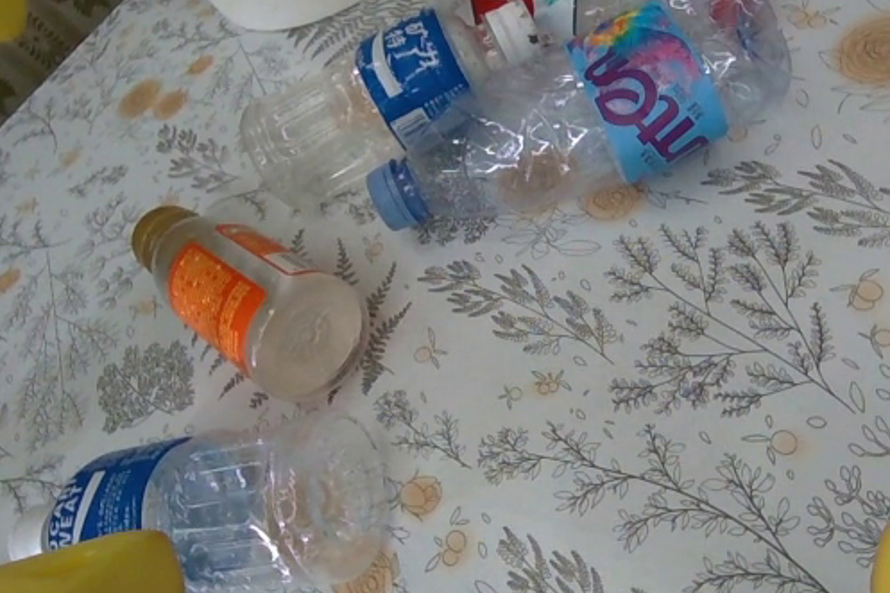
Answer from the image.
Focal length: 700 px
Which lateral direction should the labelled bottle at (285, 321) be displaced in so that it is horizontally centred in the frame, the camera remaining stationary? right
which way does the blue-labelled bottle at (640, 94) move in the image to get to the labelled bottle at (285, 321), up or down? down
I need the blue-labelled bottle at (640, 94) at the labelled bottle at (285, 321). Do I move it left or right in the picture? left
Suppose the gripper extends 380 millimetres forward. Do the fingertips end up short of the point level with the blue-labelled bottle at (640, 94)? no
